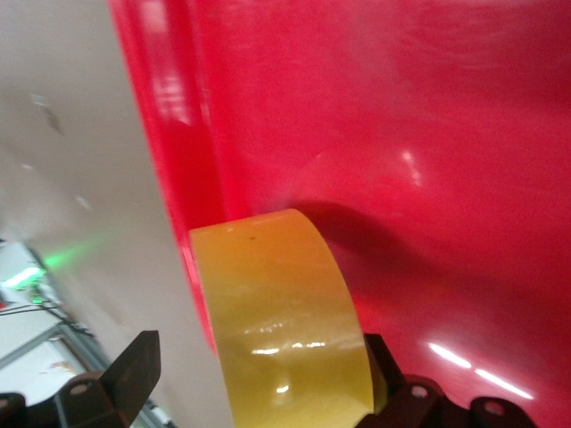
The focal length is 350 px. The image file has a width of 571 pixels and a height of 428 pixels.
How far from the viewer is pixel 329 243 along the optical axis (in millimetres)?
180

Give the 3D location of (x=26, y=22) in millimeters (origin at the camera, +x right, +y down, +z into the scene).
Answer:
(-227, -168, 298)

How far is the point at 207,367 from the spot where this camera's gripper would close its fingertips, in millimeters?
306

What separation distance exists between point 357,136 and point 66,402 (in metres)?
0.133

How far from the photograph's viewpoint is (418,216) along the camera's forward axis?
0.138 metres

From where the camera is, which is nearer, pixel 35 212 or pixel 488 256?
pixel 488 256

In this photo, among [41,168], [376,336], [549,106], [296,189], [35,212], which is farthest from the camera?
[35,212]

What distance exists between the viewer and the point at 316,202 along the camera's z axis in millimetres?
172

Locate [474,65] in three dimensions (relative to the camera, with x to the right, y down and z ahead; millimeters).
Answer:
(56, -45, 103)

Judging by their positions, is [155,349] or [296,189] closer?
[155,349]

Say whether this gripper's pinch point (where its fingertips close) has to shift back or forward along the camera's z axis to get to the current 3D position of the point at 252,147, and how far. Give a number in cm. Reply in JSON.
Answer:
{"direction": "forward", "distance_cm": 2.0}

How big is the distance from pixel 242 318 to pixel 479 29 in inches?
4.47

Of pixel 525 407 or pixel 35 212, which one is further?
pixel 35 212

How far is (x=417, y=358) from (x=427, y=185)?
0.097 metres

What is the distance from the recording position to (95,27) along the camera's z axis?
0.231 m

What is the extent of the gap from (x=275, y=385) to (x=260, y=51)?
0.134m

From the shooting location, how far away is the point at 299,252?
132mm

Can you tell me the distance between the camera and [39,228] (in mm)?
757

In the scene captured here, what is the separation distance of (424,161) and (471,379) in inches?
4.24

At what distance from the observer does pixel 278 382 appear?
4.41 inches

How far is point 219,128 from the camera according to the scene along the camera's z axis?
0.195 metres

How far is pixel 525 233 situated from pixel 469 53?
0.062m

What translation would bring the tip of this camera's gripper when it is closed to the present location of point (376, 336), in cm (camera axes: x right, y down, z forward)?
(4.7, -1.0, -2.3)

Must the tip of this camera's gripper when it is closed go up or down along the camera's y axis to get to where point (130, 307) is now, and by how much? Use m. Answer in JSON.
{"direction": "down", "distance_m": 0.085}

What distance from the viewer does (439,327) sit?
158 millimetres

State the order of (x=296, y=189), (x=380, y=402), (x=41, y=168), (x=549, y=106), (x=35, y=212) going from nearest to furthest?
(x=549, y=106) < (x=380, y=402) < (x=296, y=189) < (x=41, y=168) < (x=35, y=212)

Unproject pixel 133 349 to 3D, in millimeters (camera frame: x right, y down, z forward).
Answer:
(-59, 51, 131)
